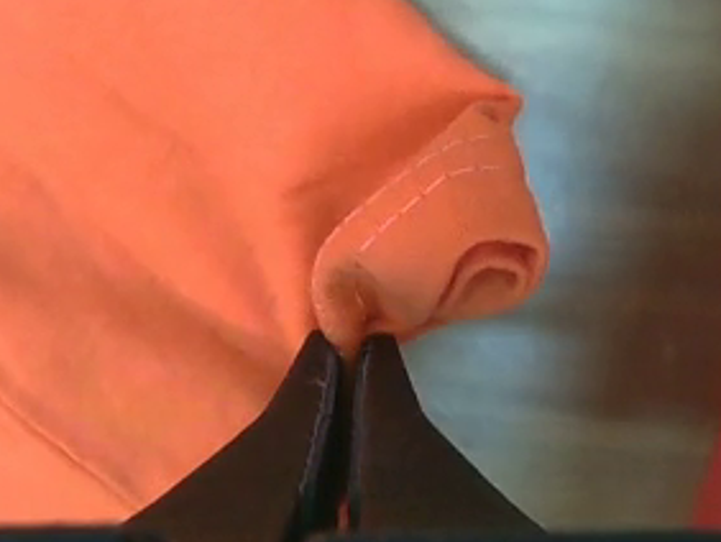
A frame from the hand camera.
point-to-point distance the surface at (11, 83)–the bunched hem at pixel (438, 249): 0.07 metres
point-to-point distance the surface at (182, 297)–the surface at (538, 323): 0.06 metres
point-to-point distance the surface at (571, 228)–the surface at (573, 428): 0.04 metres
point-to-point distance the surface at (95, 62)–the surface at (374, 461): 0.09 metres
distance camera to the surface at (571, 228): 0.16 metres
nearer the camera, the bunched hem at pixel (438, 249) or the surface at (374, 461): The surface at (374, 461)
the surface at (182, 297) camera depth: 0.16 metres
